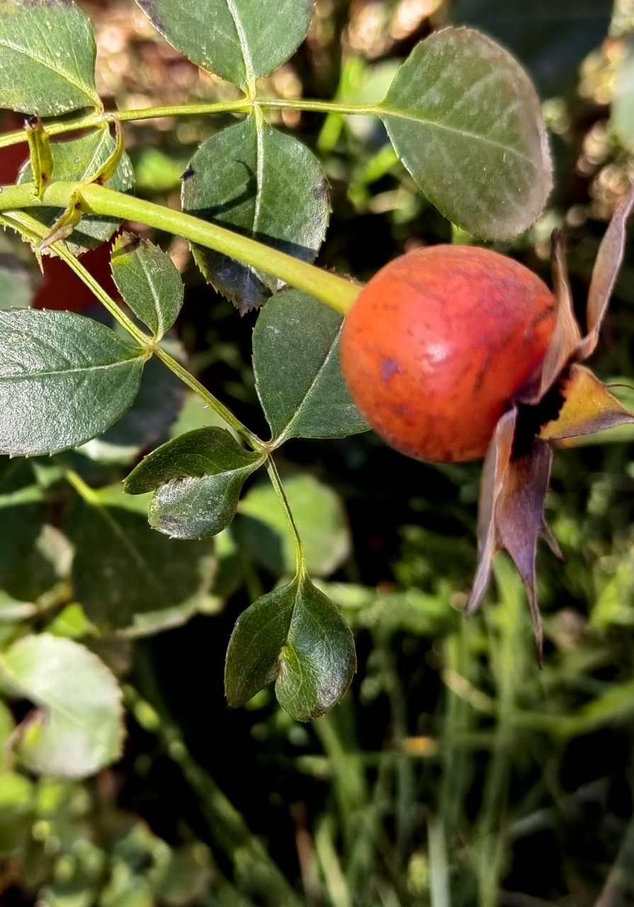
<question>Give the depth of the green leaf located at <472, 133> relative to the camera. In millimetres, please. Use a full sentence.</question>
<answer>From the lens, the green leaf located at <472, 133> is about 122 mm away.</answer>
<question>How far into the scene is the dried sepal located at <513, 512>, counting from the camera, in millimetres? Use a full sentence.</question>
<answer>In this image, the depth of the dried sepal located at <513, 512> is roughly 104 mm.</answer>
<question>Please compare the red rose hip fruit and the leaf midrib located at <453, 132> and say which is nearer to the camera. Use a full sentence.</question>
<answer>Weighing the red rose hip fruit against the leaf midrib located at <453, 132> for camera distance, the nearer is the red rose hip fruit.</answer>
<question>Guess how far the green stem located at <287, 514> is from the lens. In millimetres, please. Use a full sentence.</question>
<answer>The camera is separated from the green stem located at <287, 514> by 117 mm.</answer>
<question>Along the viewing direction, how far away is the point at <499, 323>, in millimetres? Use a full sentence.</question>
<answer>From where the picture was taken, the point at <499, 323> is about 98 mm away.</answer>
<question>Compute the depth of the point at <39, 40> in camera coordinates. In millimetres, please. Use a full sentence.</question>
<answer>Seen from the camera, the point at <39, 40> lies at a depth of 121 mm.</answer>
